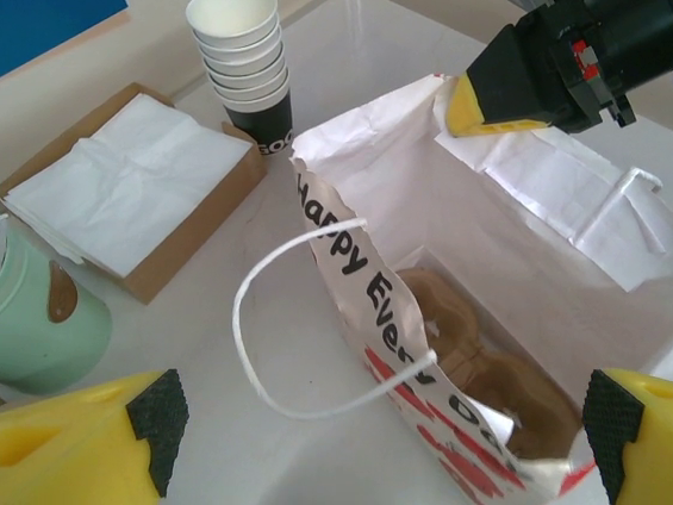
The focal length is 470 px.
The sideways correction needed to align the end effector with the brown cardboard insert at x=523, y=393 is 11.8cm to the right.
In the camera picture, the vertical way to aim at the brown cardboard insert at x=523, y=393 is down.
The approach depth from the fingertips to the brown cardboard insert at x=523, y=393 is about 21.3cm.
